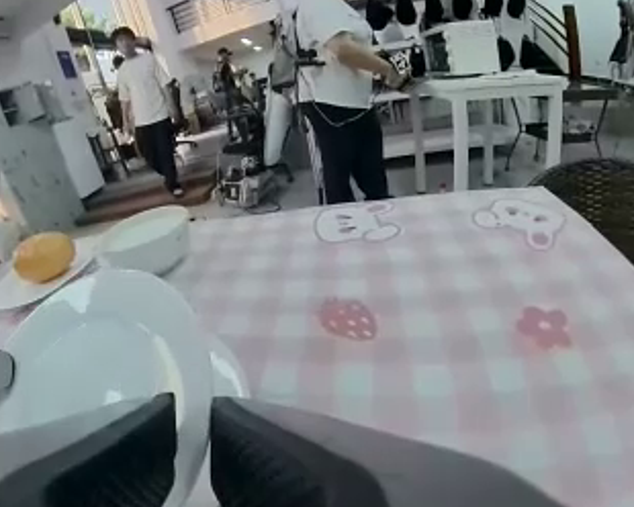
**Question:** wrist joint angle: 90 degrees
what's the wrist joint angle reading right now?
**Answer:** 90 degrees

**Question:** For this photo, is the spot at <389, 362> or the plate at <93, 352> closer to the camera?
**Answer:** The plate at <93, 352> is nearer the lens.

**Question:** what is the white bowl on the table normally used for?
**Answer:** it's normally used for holding food like soup or rice.

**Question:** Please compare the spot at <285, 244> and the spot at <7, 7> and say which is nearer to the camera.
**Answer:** The spot at <285, 244> is nearer the lens.

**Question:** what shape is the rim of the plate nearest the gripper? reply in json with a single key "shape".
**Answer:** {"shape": "round"}

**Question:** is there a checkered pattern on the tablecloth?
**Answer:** yes, there is

